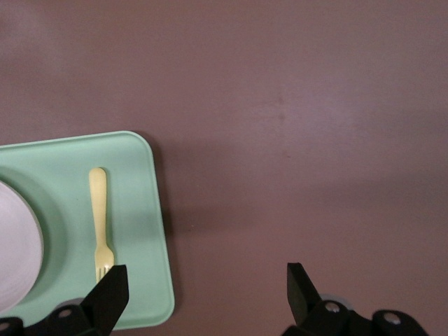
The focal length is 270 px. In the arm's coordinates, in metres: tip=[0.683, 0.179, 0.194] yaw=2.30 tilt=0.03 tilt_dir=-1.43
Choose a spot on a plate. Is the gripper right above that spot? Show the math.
Plate: pixel (14, 245)
Spot straight below the gripper: (219, 199)
Offset right in the image ≈ -0.276 m
Offset up in the image ≈ -0.059 m
Image right, in the arm's axes = (cos(yaw), sin(yaw)) = (cos(2.30), sin(2.30)) = (-0.666, 0.746)
Image up, in the arm's axes = (-sin(yaw), cos(yaw)) = (-0.746, -0.666)
Move = offset right * image right + offset up * image up = -0.276 * (-0.666, 0.746) + (-0.059) * (-0.746, -0.666) = (0.228, -0.167) m
New position = tip + move = (0.683, 0.179) + (0.228, -0.167) = (0.911, 0.012) m
Distance to move = sqrt(0.228^2 + (-0.167)^2) = 0.283 m
Lined up (within 0.02 m)? 0.283 >= 0.02, so no
